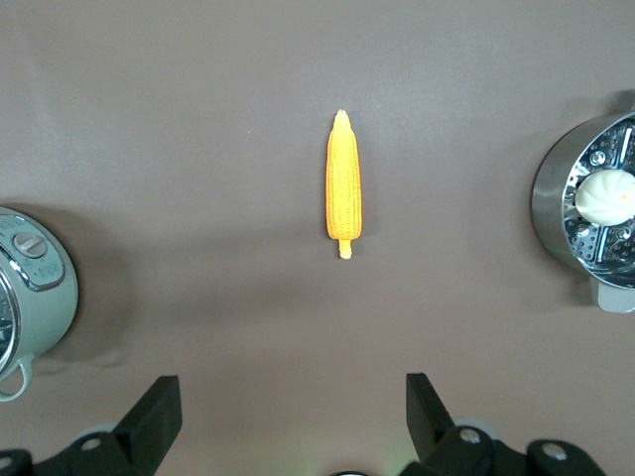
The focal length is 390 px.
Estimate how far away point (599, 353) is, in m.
0.603
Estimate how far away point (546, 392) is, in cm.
61.9
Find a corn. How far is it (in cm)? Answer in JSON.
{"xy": [342, 161], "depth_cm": 52.3}
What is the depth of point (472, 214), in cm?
56.6
